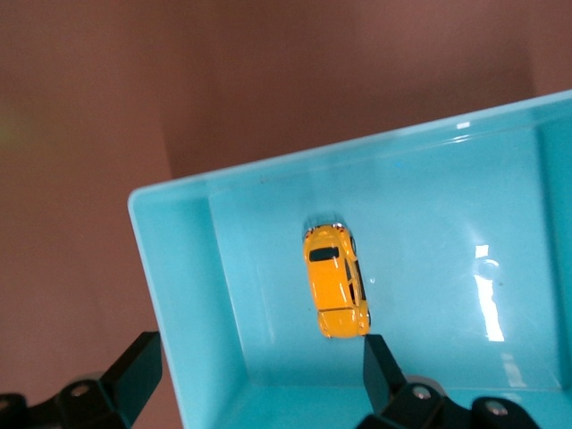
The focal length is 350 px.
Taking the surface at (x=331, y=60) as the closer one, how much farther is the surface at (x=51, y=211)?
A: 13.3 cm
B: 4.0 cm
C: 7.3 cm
A: 13.3 cm
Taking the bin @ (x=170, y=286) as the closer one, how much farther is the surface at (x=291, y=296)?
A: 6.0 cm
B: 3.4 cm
A: 6.0 cm
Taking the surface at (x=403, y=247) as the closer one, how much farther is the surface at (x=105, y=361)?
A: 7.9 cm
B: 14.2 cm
B: 14.2 cm
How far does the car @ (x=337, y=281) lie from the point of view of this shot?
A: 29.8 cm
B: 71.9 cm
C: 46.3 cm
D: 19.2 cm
A: 29.8 cm
